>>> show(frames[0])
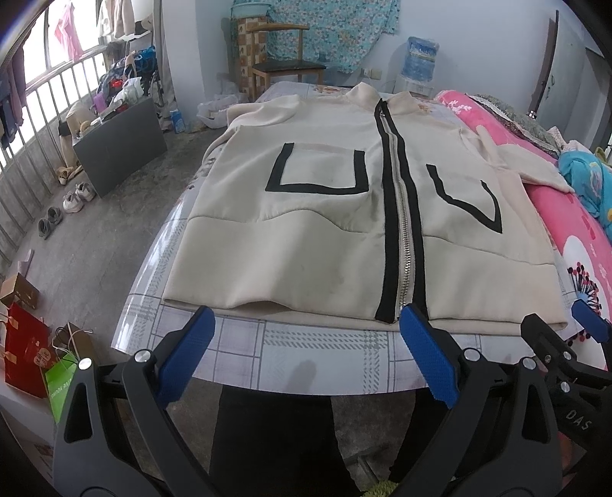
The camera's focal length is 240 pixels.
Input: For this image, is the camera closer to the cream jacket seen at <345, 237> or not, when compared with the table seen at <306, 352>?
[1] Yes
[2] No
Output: [2]
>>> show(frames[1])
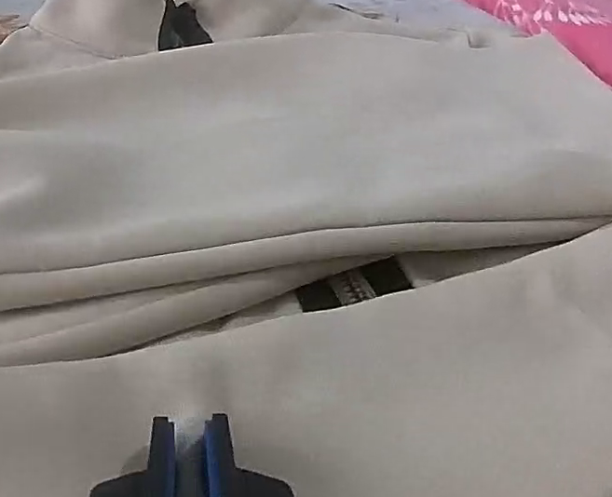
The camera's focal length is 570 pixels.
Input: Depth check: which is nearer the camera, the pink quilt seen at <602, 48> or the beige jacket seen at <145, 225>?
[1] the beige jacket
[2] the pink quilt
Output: [1]
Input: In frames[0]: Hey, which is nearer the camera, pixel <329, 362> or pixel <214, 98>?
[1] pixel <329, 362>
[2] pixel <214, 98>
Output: [1]
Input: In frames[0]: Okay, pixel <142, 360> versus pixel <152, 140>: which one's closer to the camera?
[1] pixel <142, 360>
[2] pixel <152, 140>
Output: [1]
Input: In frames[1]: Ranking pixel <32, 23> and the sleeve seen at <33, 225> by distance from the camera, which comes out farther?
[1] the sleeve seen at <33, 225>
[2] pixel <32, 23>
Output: [2]
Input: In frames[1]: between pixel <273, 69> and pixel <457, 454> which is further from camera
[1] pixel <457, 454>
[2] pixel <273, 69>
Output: [2]
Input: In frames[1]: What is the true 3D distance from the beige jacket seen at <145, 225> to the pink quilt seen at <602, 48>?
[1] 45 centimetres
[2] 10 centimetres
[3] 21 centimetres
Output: [1]
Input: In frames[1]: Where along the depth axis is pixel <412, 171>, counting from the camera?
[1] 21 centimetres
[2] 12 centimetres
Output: [1]
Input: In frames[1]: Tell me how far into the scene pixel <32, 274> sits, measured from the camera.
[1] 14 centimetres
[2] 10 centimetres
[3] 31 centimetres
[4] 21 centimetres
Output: [1]
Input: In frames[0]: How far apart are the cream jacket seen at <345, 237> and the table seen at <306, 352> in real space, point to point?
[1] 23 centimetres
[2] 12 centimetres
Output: [2]
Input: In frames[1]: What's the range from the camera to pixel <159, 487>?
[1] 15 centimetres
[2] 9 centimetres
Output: [2]
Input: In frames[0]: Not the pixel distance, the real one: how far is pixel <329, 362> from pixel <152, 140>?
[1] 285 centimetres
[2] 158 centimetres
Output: [2]
